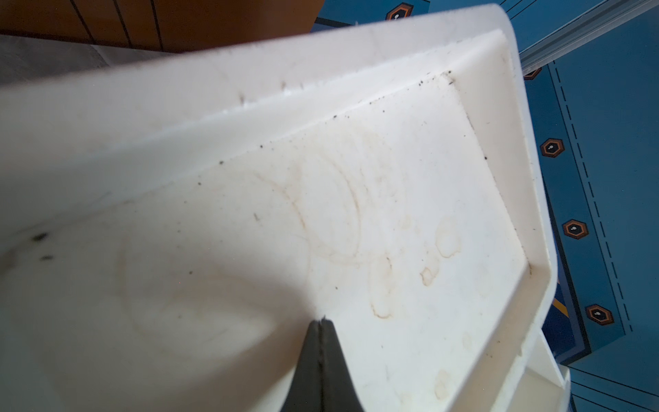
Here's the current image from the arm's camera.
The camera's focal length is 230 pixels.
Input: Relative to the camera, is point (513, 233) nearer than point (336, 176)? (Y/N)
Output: N
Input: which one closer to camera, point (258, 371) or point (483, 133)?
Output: point (258, 371)
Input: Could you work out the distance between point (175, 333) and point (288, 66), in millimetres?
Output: 84
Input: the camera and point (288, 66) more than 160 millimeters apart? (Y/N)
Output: N
